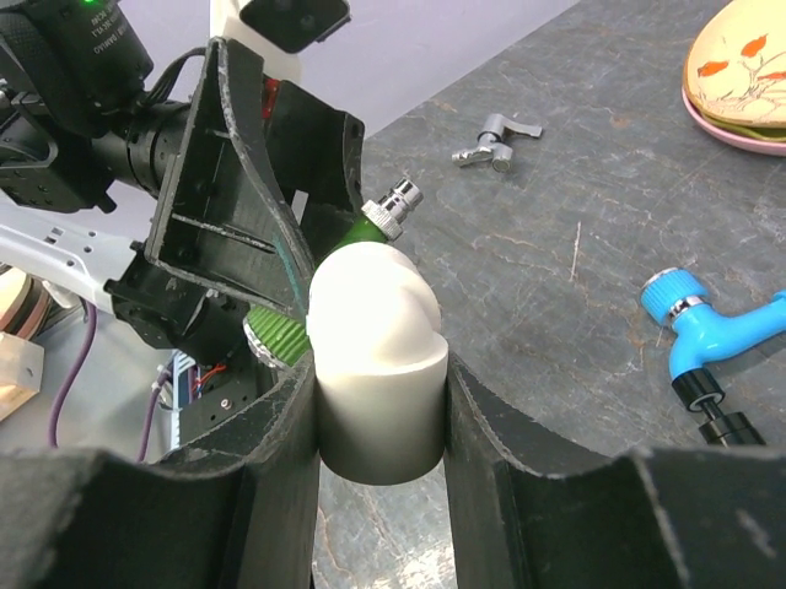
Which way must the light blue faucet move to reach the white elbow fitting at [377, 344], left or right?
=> left
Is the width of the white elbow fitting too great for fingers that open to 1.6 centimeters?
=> yes
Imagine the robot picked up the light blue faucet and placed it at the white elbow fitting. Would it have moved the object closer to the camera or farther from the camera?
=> closer
